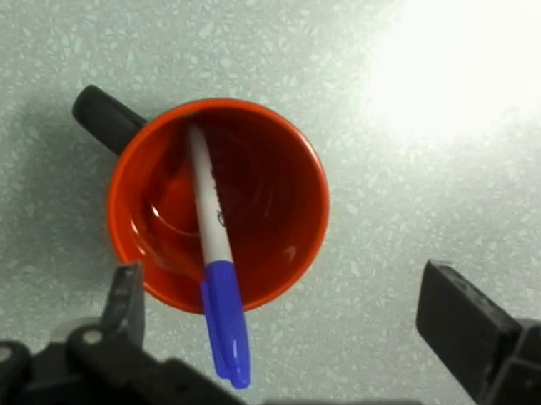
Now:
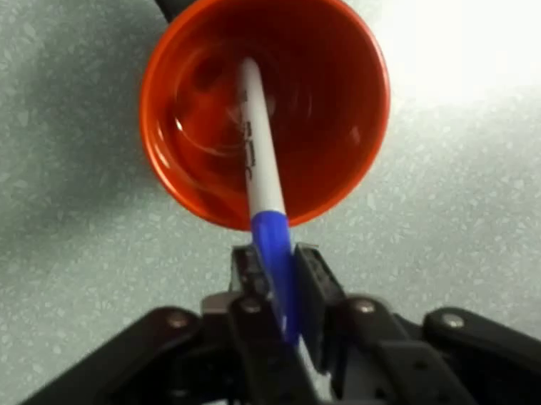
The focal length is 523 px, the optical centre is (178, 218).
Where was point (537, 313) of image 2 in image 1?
hidden
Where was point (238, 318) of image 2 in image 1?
on the gripper
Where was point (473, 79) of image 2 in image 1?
[438, 153]
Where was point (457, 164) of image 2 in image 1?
[432, 230]
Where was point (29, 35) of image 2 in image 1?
[32, 137]
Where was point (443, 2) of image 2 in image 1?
[403, 88]
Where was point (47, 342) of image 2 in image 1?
out of view
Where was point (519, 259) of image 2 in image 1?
hidden
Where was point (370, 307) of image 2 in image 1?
on the gripper
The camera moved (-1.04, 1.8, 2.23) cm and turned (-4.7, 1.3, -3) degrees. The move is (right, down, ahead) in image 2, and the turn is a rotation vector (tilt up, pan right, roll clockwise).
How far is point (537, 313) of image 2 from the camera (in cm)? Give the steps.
Same point in image 1: hidden, so can't triangulate
Estimated depth: about 29.7 cm
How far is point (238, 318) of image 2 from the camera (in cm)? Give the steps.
Same point in image 1: it moves with the camera, so can't triangulate
Estimated depth: about 12.3 cm
